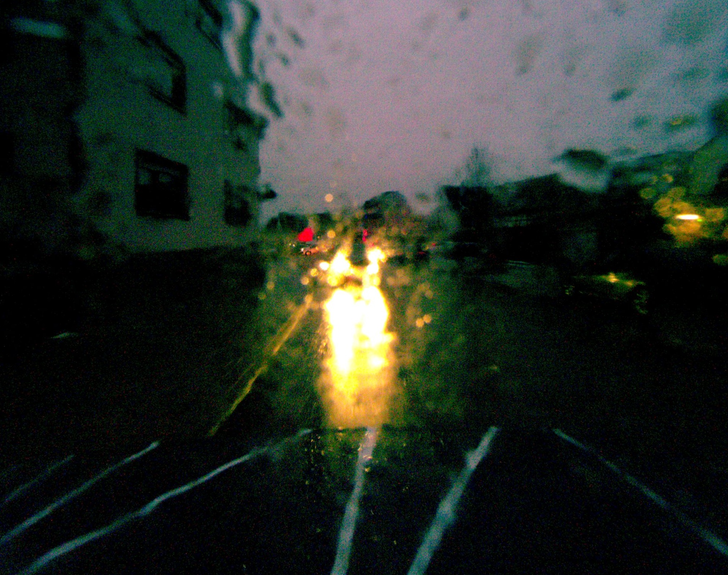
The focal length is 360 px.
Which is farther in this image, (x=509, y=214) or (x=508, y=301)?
(x=509, y=214)

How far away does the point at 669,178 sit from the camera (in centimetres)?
3625

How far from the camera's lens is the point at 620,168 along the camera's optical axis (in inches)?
1367

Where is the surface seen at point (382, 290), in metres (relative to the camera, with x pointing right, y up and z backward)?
(0.67, -0.08, -13.31)

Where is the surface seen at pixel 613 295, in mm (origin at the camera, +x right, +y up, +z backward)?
(5721, -170, -8241)

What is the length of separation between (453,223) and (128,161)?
68355mm

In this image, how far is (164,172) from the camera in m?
8.65

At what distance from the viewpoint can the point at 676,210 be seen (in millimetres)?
11464

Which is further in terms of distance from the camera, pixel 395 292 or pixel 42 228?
pixel 395 292

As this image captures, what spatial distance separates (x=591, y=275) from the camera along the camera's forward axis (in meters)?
9.03

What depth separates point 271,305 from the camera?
1008 centimetres

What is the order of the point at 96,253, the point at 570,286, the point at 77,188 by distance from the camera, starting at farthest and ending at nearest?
the point at 570,286 → the point at 96,253 → the point at 77,188

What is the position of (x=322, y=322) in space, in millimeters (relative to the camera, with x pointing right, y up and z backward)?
(-920, -746, -8157)

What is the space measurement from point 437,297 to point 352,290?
4.82 metres

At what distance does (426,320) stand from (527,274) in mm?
11837

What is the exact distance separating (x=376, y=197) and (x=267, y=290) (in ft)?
222

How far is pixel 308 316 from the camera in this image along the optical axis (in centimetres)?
887

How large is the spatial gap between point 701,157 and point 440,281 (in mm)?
20805

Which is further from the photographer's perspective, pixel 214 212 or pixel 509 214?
pixel 509 214

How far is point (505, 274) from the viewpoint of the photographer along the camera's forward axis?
17651mm

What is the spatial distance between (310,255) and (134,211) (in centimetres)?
4615

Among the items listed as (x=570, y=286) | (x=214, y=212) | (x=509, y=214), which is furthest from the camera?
(x=509, y=214)

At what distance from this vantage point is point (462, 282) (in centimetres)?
1584
